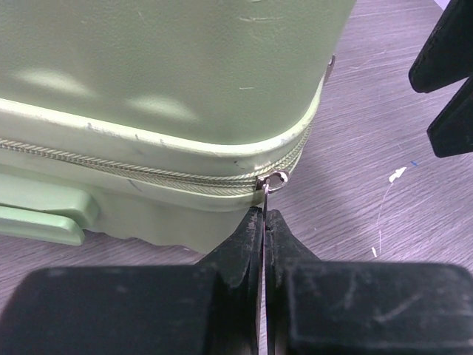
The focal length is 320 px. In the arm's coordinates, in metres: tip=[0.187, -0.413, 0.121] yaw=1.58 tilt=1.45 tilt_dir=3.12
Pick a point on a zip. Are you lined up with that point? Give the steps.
Zip: pixel (234, 185)
Where the gripper would land if lowered straight down: (262, 217)
Offset right in the picture ~ -0.018 m
Offset up in the picture ~ -0.004 m
Picture right, in the arm's axes = (cos(yaw), sin(yaw)) = (cos(1.58), sin(1.58)) = (-0.009, 1.000)
Picture up, in the arm's axes = (-sin(yaw), cos(yaw)) = (-1.000, -0.009)
Move = offset right * picture right + offset up * picture up = -0.018 * (-0.009, 1.000) + (-0.004) * (-1.000, -0.009) = (0.004, -0.018) m
Target = tip + move = (0.187, -0.413) + (0.004, -0.018) = (0.191, -0.431) m
Distance to move = sqrt(0.004**2 + (-0.018)**2) = 0.018 m
Lined up (within 0.02 m)? 0.018 < 0.02, so yes
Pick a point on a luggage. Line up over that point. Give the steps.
Luggage: pixel (136, 103)
Where the gripper would land if lowered straight down: (262, 217)
Offset right in the picture ~ -0.053 m
Offset up in the picture ~ 0.004 m
Picture right, in the arm's axes = (cos(yaw), sin(yaw)) = (cos(1.58), sin(1.58)) = (-0.009, 1.000)
Picture up, in the arm's axes = (-sin(yaw), cos(yaw)) = (-1.000, -0.009)
Move = offset right * picture right + offset up * picture up = -0.053 * (-0.009, 1.000) + 0.004 * (-1.000, -0.009) = (-0.004, -0.053) m
Target = tip + move = (0.187, -0.413) + (-0.004, -0.053) = (0.183, -0.466) m
Distance to move = sqrt((-0.004)**2 + (-0.053)**2) = 0.053 m
Lined up before the move (within 0.02 m)? 0.053 >= 0.02, so no
